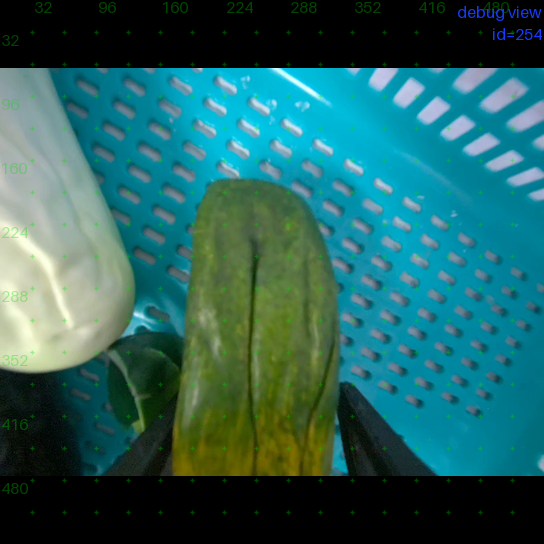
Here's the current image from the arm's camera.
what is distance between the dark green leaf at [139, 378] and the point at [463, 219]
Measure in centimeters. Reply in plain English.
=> Straight-line distance, the dark green leaf at [139, 378] to the point at [463, 219]: 14.4 cm.
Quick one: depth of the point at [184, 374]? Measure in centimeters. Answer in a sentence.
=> Along the camera's viewing axis, the point at [184, 374] is 6.4 cm out.
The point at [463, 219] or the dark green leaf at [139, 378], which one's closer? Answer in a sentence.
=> Looking at the dark green leaf at [139, 378] and the point at [463, 219], the camera sits closer to the dark green leaf at [139, 378].
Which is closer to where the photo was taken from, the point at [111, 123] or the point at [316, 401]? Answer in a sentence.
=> In this photo, of the point at [111, 123] and the point at [316, 401], the one closer to the camera is the point at [316, 401].
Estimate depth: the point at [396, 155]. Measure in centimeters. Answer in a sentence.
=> The point at [396, 155] has a depth from the camera of 9.6 cm.
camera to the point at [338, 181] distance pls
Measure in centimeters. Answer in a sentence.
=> Looking through the camera, the point at [338, 181] is about 9.8 cm away.
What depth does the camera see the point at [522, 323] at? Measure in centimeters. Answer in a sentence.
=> Relative to the camera, the point at [522, 323] sits at a depth of 11.5 cm.
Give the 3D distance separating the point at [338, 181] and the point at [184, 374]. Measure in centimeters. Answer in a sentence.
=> distance from the point at [338, 181] to the point at [184, 374] is roughly 8.9 cm
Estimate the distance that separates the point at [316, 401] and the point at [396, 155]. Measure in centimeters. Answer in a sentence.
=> The Euclidean distance from the point at [316, 401] to the point at [396, 155] measures 9.4 cm.
